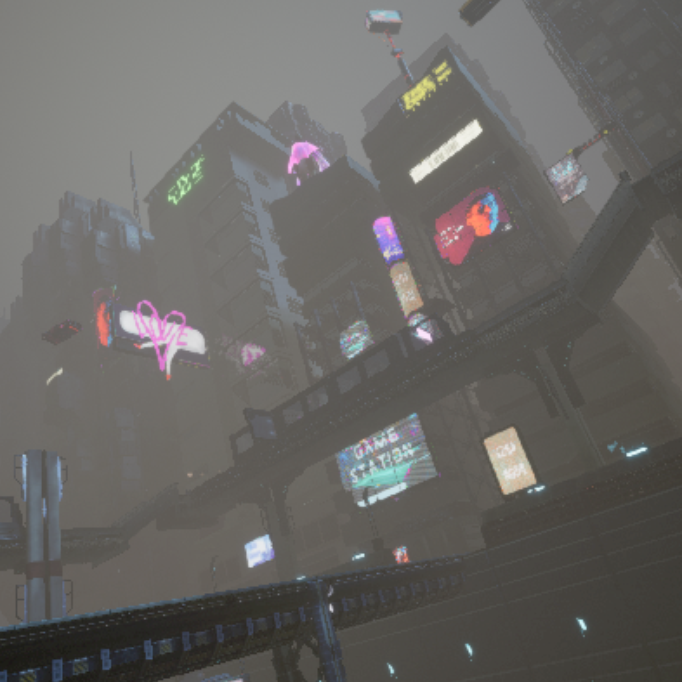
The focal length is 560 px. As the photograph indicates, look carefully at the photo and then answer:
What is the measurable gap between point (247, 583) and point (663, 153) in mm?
58079

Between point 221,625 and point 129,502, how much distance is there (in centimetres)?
6538

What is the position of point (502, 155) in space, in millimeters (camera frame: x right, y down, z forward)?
(13742, -15768, 48207)

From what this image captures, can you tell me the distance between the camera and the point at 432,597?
28.9m

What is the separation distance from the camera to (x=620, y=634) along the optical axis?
2645cm

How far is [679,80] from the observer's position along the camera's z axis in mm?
41346

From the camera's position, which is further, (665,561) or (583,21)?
(583,21)

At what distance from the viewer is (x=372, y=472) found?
49.8 metres

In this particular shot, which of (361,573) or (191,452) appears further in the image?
(191,452)

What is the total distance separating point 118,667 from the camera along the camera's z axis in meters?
15.6

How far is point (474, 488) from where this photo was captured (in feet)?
159

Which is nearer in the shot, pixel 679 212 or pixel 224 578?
pixel 679 212

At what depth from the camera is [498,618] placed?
30.0 m

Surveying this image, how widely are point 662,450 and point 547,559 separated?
318 inches

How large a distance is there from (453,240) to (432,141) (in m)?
12.1

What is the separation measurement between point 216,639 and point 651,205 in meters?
32.3

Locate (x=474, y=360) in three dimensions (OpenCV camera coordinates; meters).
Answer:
(8.67, 1.32, 36.27)

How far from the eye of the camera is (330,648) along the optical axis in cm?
2143

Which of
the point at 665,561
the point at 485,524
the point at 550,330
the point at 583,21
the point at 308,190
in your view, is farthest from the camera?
the point at 308,190

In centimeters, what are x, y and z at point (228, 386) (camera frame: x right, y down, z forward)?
(-1494, 609, 7282)

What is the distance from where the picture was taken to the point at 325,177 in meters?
62.6

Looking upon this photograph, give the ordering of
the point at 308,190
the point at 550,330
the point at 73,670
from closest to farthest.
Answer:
1. the point at 73,670
2. the point at 550,330
3. the point at 308,190

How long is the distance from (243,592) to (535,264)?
35868 millimetres
